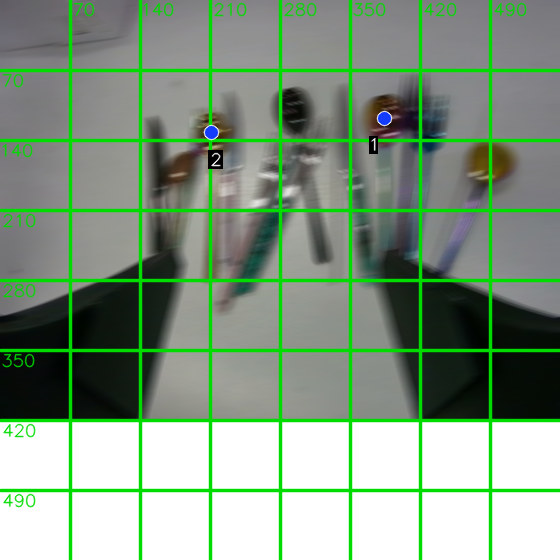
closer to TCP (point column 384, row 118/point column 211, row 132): Point column 384, row 118
